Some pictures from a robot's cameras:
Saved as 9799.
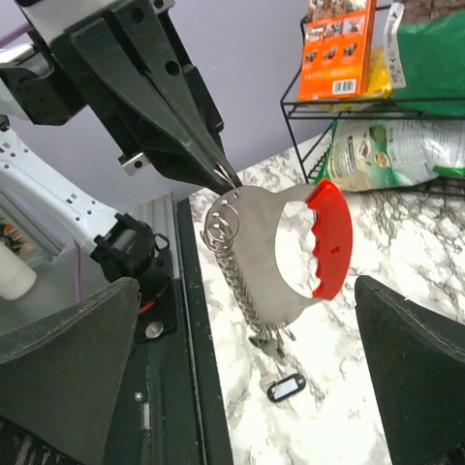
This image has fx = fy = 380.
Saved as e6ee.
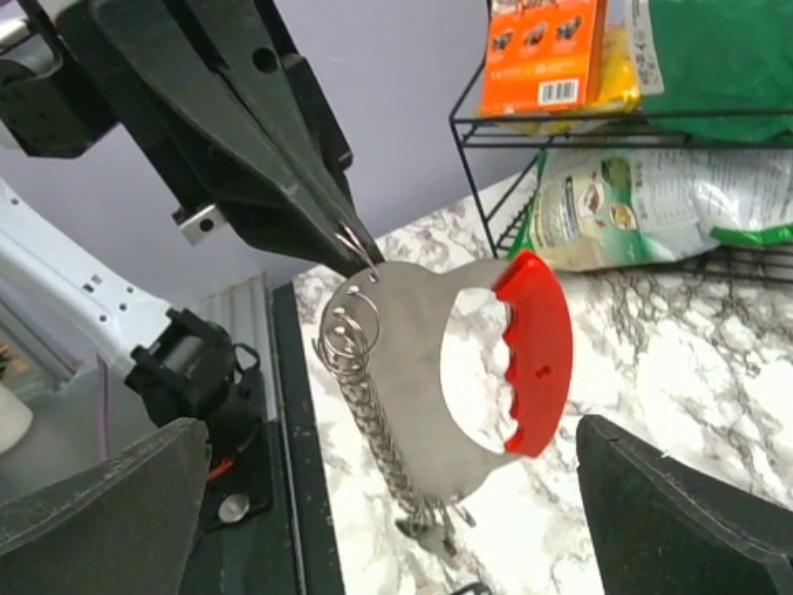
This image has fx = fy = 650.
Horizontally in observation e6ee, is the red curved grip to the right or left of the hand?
right
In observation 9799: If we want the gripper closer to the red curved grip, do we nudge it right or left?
right
